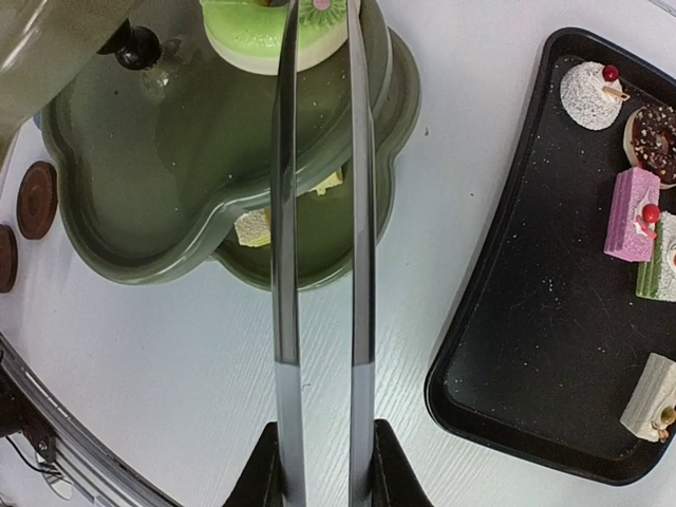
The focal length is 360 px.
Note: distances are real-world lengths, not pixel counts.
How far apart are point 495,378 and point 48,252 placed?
0.528 meters

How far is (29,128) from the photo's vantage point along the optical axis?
1.346 ft

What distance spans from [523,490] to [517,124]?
31.1 cm

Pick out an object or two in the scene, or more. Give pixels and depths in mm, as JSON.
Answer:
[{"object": "black tray", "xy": [527, 360], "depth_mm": 245}, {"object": "round green cake", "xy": [260, 27], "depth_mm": 129}]

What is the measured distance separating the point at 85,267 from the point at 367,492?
1.374 feet

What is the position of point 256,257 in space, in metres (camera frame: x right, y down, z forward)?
(-0.061, 0.003, 0.292)

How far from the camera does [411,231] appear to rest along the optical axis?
0.271m

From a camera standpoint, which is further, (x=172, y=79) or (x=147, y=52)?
(x=172, y=79)

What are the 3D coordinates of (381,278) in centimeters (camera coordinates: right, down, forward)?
(3.9, 1.9, 27.6)

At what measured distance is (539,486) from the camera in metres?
0.236

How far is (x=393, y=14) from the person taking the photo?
0.276m

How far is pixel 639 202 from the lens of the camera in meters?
0.193

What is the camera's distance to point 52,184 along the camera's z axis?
371mm

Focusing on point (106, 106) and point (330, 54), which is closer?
point (330, 54)

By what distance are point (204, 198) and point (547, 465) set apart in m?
0.304

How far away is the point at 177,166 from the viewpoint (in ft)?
0.561

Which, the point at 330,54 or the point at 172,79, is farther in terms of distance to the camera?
the point at 172,79

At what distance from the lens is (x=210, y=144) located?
16.5 cm
